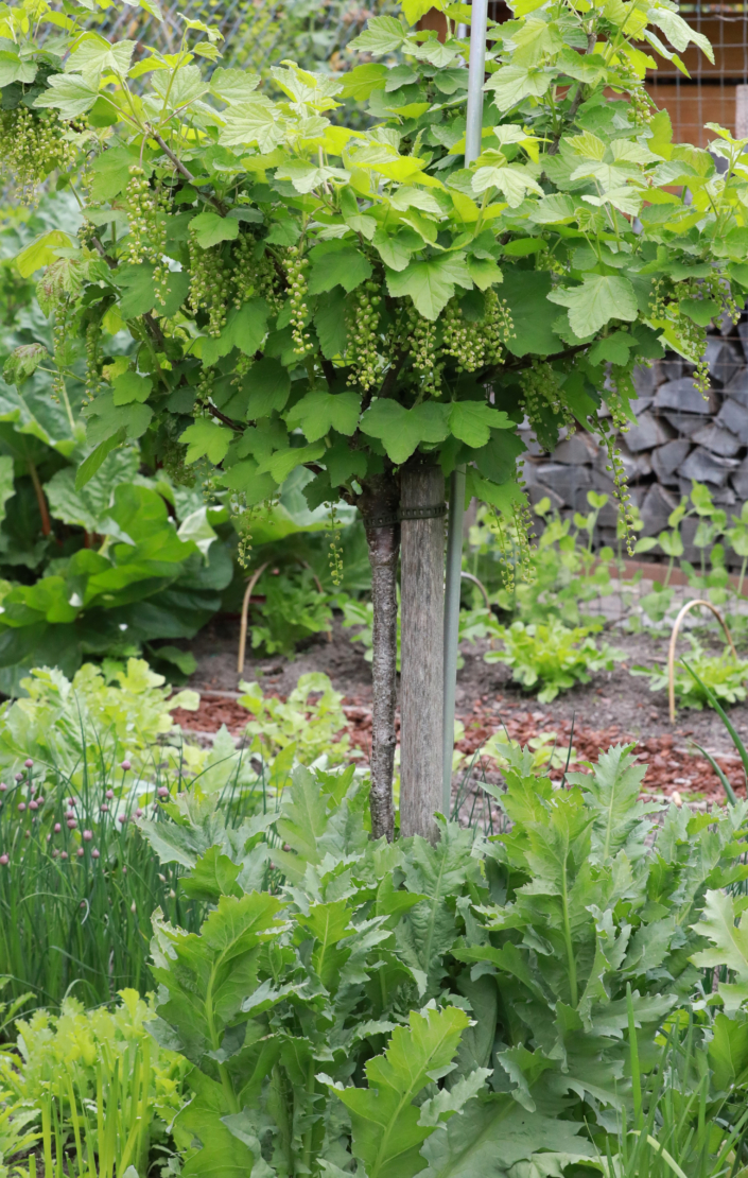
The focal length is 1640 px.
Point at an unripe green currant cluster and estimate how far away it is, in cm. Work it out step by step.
Position in the image: (619, 484)
Opposite edges: (603, 418), (632, 555)
Size in the image = √((632 - 603)² + (555 - 418)²) = 140 px
Real size ≈ 12.2 cm
Distance = focal length · real size / size in the image = 1640 · 12.2 / 140 = 142.9 cm
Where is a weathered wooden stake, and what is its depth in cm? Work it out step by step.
Position in the image: (422, 650)
Opposite edges: (418, 833), (422, 466)
Size in the image = √((422 - 418)² + (833 - 466)²) = 367 px
Real size ≈ 34.1 cm
Distance = focal length · real size / size in the image = 1640 · 34.1 / 367 = 152.4 cm
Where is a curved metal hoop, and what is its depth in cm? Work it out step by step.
Position in the image: (675, 640)
Opposite edges: (671, 722), (709, 601)
Size in the image = √((709 - 671)² + (722 - 601)²) = 127 px
Real size ≈ 19.7 cm
Distance = focal length · real size / size in the image = 1640 · 19.7 / 127 = 254.4 cm
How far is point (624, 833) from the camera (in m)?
1.461
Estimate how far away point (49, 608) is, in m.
2.849
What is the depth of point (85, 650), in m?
2.981
